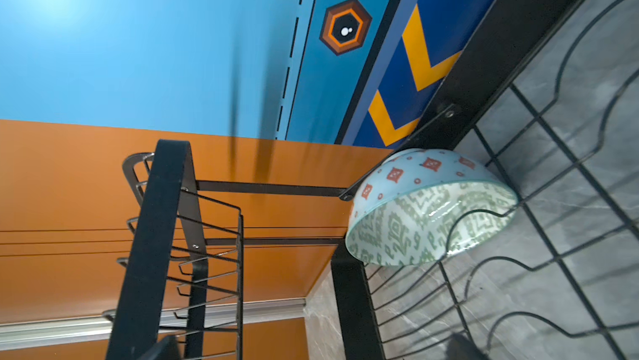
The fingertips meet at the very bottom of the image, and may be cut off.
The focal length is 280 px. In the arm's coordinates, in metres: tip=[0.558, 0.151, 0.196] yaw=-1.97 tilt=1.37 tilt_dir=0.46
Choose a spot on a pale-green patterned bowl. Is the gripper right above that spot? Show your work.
Pale-green patterned bowl: at (429, 209)
Going straight down, the gripper lands at: (629, 319)
Offset right in the picture ≈ -0.118 m
Offset up in the picture ≈ 0.068 m
Picture right, in the arm's axes = (cos(yaw), sin(yaw)) = (cos(-1.97), sin(-1.97)) = (-0.389, -0.921)
Picture up, in the arm's axes = (-sin(yaw), cos(yaw)) = (0.921, -0.389)
Move = offset right × picture right + offset up × picture up = -0.118 × (-0.389, -0.921) + 0.068 × (0.921, -0.389) = (0.109, 0.082) m
New position = tip + move = (0.558, 0.151) + (0.109, 0.082) = (0.667, 0.233) m
Distance to move = √(0.109² + 0.082²) = 0.136 m
Lined up (within 0.02 m)? 0.136 ≥ 0.02, so no
